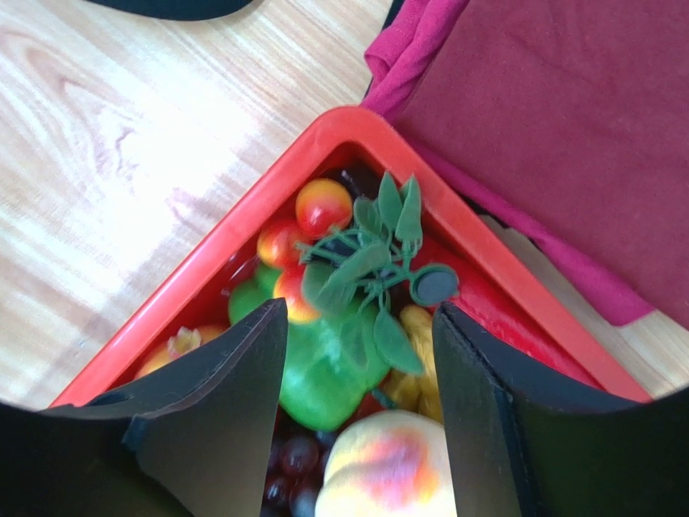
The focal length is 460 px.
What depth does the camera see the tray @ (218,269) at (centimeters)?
19.8 cm
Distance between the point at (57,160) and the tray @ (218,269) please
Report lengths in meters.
0.137 m
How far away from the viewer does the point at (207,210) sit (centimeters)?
27.0 cm
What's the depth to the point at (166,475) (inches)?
2.4 in
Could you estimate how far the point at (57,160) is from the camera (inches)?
10.3 in
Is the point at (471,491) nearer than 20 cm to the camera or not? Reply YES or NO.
YES
